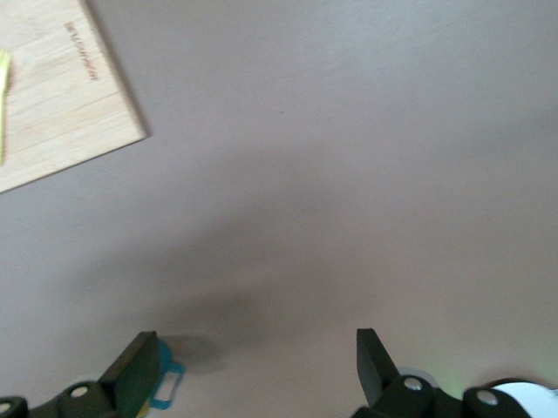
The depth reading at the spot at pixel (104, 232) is five hundred twelve millimetres.
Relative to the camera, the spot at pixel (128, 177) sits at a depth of four hundred eighty-two millimetres.
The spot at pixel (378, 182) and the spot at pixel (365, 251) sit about one hundred four millimetres from each other.
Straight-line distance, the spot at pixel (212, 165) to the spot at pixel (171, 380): three hundred seventy millimetres.
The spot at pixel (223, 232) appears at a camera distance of four hundred ninety-nine millimetres.
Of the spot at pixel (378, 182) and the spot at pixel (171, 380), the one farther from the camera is the spot at pixel (171, 380).
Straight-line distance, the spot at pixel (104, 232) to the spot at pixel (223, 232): one hundred eighty-six millimetres.
